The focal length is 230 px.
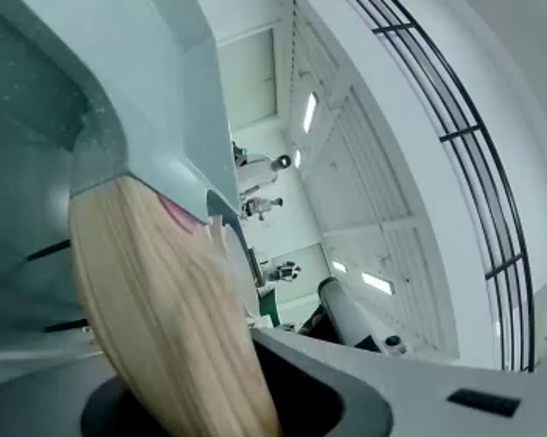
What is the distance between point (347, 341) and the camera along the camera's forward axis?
21.3 centimetres

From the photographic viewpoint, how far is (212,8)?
108.80 inches

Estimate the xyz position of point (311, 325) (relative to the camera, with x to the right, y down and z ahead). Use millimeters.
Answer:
(45, 119, 250)

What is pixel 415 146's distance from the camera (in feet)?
7.255

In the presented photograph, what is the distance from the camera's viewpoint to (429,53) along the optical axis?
2319mm

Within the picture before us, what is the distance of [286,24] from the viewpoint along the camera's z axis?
11.826ft

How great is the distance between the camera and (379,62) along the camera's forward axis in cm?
226.1

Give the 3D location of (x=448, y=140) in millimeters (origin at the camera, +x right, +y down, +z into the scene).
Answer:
(1979, -853, 2321)

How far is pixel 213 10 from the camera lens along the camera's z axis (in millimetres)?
2801

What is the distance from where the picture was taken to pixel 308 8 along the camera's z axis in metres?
2.474

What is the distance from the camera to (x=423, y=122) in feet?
7.320
